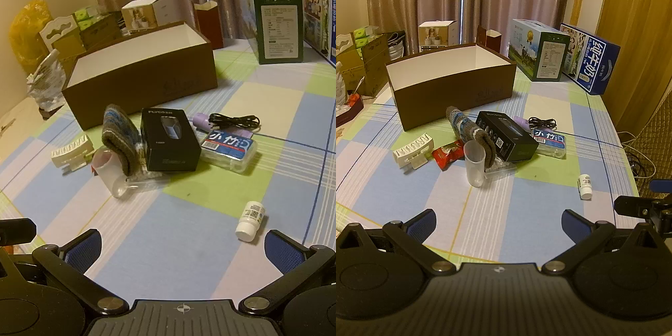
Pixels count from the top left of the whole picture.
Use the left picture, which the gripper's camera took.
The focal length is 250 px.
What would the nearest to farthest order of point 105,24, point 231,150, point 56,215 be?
point 231,150 → point 56,215 → point 105,24

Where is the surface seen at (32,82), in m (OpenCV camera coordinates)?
(-0.785, -0.488, 1.223)

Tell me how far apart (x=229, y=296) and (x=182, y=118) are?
30.6 cm

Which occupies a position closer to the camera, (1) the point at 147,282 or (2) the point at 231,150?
(1) the point at 147,282

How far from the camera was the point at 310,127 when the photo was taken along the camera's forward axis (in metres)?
0.41

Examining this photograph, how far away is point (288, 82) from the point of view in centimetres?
51.7

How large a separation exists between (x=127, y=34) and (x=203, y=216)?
164.0 cm

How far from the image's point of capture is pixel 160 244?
328 millimetres

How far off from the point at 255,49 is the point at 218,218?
514 millimetres

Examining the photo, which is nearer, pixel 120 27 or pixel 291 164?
pixel 291 164

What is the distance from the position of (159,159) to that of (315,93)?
1.252 feet

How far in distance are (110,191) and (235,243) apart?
214mm

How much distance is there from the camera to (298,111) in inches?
17.36

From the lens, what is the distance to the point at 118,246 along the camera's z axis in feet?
1.12

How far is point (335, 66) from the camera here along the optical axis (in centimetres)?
51.0

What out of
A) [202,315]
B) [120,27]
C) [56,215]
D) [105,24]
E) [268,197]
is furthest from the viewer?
[120,27]

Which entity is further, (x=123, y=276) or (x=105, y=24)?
(x=105, y=24)

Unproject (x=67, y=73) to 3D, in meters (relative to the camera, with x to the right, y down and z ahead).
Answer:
(-0.658, -0.612, 1.449)

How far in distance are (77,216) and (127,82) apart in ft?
0.98

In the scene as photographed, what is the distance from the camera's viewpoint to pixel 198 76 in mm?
532

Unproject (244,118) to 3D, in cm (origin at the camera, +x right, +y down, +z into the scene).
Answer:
(13.6, -9.0, 42.9)

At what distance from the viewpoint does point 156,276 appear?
297 mm

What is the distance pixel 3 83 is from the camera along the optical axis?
151.7 cm
